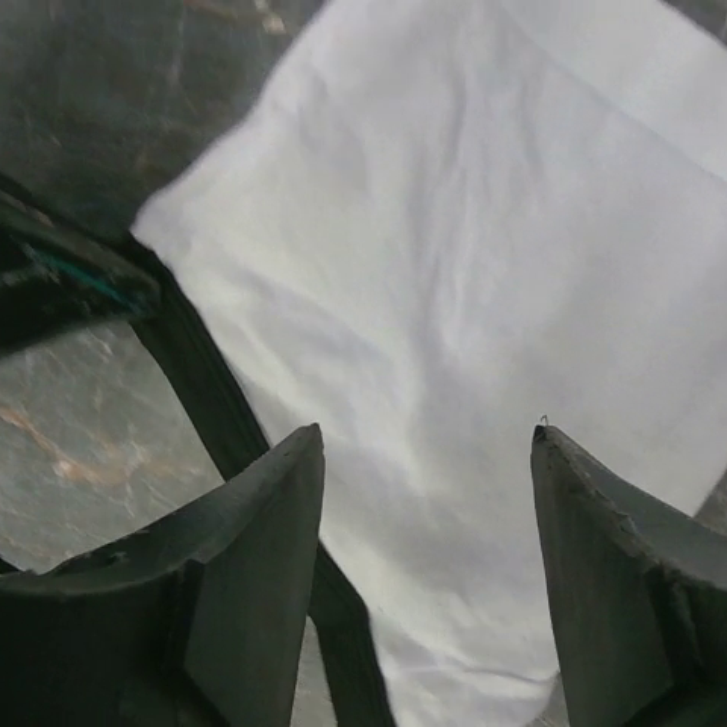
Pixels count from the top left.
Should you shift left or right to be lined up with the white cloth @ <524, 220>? Right.
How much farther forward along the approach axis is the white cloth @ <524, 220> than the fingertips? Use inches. 3.3 in.
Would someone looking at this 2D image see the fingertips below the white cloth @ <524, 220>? Yes.
